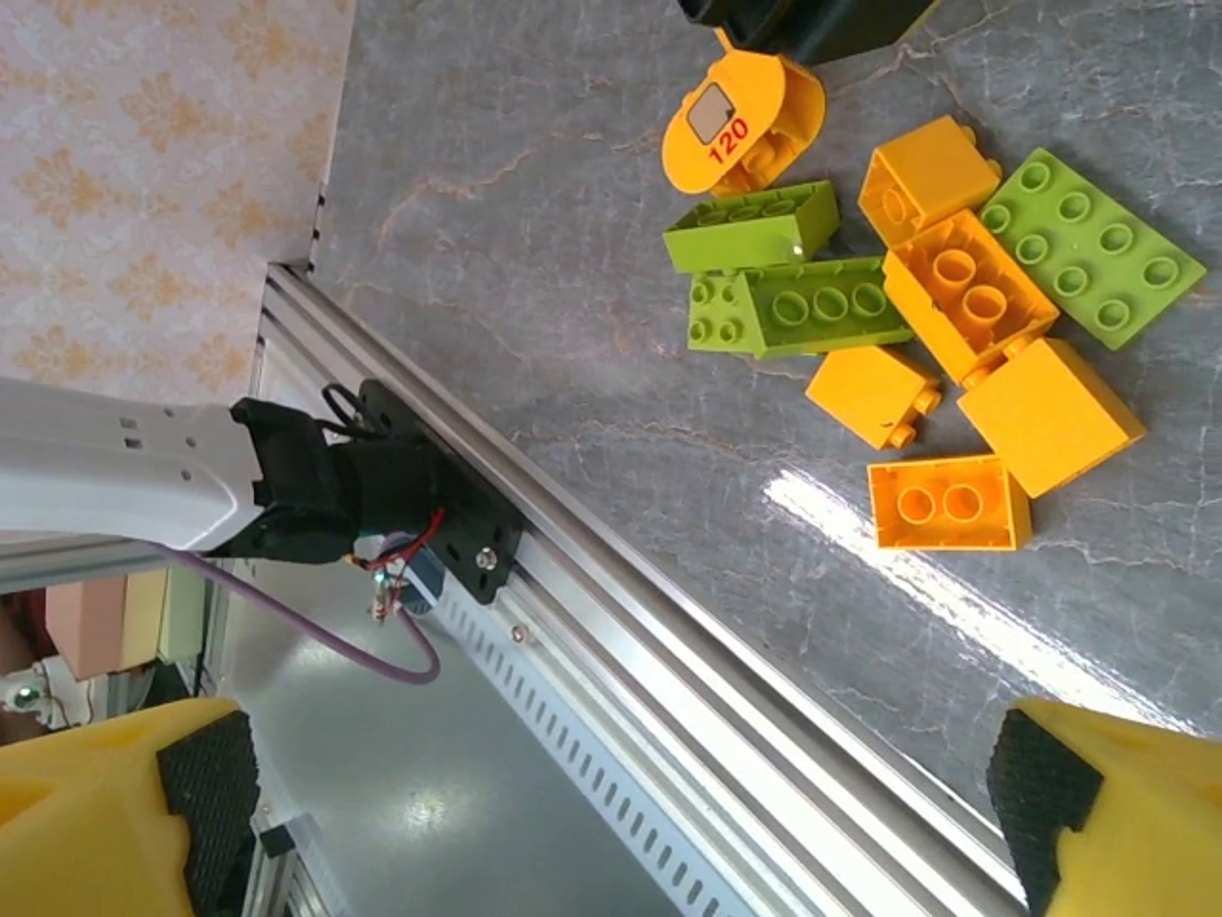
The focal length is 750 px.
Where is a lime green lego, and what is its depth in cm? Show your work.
Position in the image: (1093, 256)
Opposite edges: (1007, 182), (1162, 312)
Size in pixels = √((1162 - 1007)² + (312 - 182)²) = 202 px
True size ≈ 6.3 cm
Depth = focal length × true size / size in pixels = 750 × 6.3 / 202 = 23.4 cm
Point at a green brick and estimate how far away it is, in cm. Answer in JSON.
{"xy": [791, 310], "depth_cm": 26.7}
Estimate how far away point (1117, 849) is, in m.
0.071
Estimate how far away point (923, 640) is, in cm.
28.5
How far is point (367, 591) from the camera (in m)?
0.593
